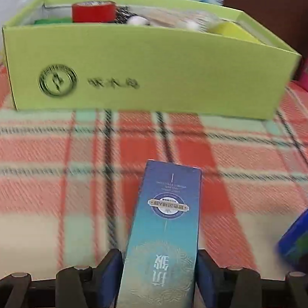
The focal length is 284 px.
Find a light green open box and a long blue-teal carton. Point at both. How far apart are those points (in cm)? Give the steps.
Light green open box: at (146, 70), depth ~ 23.7 cm
Long blue-teal carton: at (164, 234), depth ~ 13.8 cm
Offset across the image ~ 12.8 cm
Depth offset = 23.7 - 13.8 = 9.9 cm
Straight-line distance = sqrt(offset across the image**2 + depth offset**2) = sqrt(12.8**2 + 9.9**2) = 16.2 cm
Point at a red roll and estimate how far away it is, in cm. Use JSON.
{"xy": [94, 11], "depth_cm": 23.7}
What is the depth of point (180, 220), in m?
0.14
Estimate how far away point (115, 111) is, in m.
0.27
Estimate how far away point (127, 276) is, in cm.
12.2
